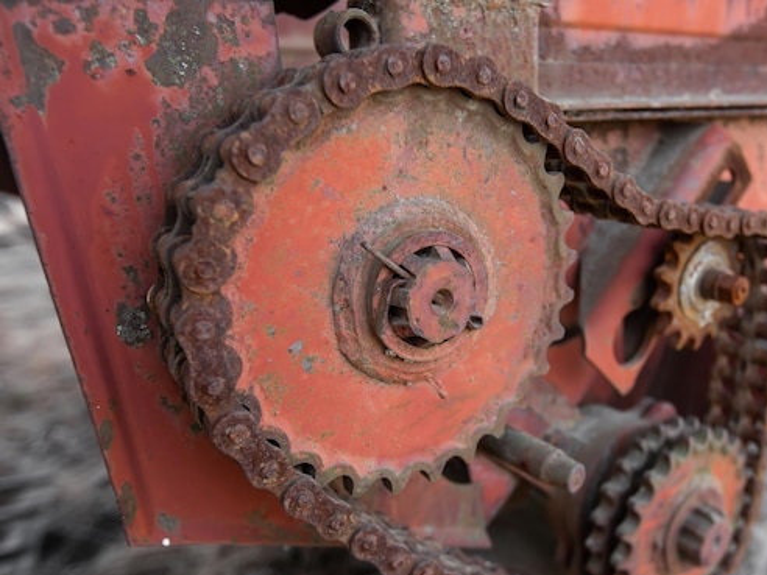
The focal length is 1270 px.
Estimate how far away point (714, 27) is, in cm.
119.6
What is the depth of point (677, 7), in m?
1.158
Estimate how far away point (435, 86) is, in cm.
88.5
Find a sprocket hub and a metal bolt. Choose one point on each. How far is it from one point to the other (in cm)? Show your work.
Sprocket hub: pixel (398, 285), depth ≈ 88.4 cm
Metal bolt: pixel (537, 460), depth ≈ 103.0 cm
Gap across the image ≈ 17.1 cm
Depth gap = 103.0 − 88.4 = 14.6 cm
Total distance = √(gap across the image² + depth gap²) = √(17.1² + 14.6²) = 22.5 cm
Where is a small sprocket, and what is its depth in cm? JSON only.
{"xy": [678, 524], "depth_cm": 115.0}
